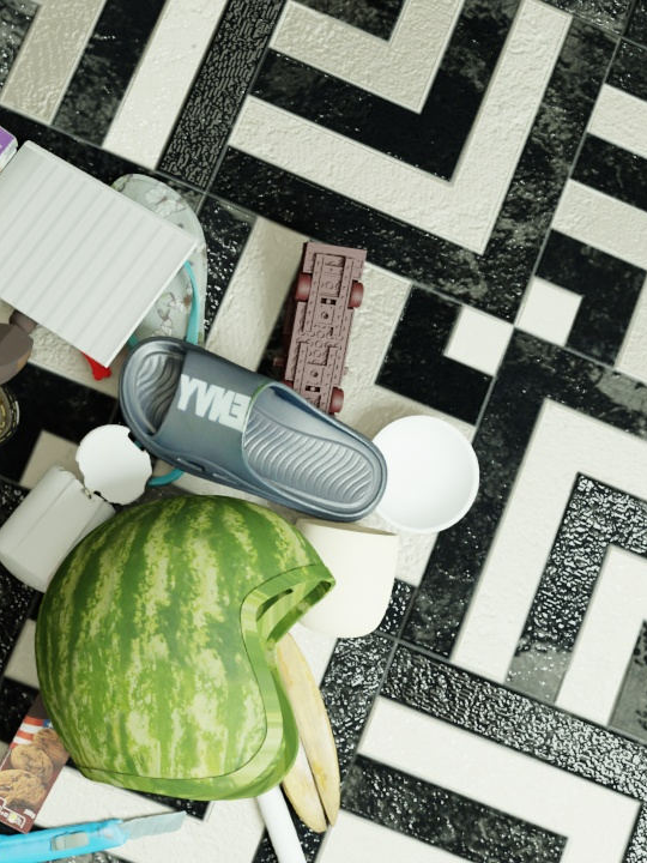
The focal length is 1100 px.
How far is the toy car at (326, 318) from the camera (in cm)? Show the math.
Edges: (338, 246), (309, 403)
True size parallel to the image plane ≈ 15.1 cm
Size in pixels = √((338 − 309)² + (403 − 246)²) = 160 px
Distance from the camera = focal length × true size / size in pixels = 1100 × 15.1 / 160 = 103.8 cm
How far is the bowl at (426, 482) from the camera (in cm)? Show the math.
Edges: (425, 415), (425, 534)
True size parallel to the image plane ≈ 11.3 cm
Size in pixels = 534 − 415 = 119 px
Distance from the camera = focal length × true size / size in pixels = 1100 × 11.3 / 119 = 104.5 cm
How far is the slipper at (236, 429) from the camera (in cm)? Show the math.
Edges: (120, 374), (384, 493)
True size parallel to the image plane ≈ 25.7 cm
Size in pixels = √((384 − 120)² + (493 − 374)²) = 290 px
Distance from the camera = focal length × true size / size in pixels = 1100 × 25.7 / 290 = 97.5 cm
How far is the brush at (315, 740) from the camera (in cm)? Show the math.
Edges: (300, 650), (308, 827)
True size parallel to the image plane ≈ 16.4 cm
Size in pixels = √((308 − 300)² + (827 − 650)²) = 177 px
Distance from the camera = focal length × true size / size in pixels = 1100 × 16.4 / 177 = 101.9 cm
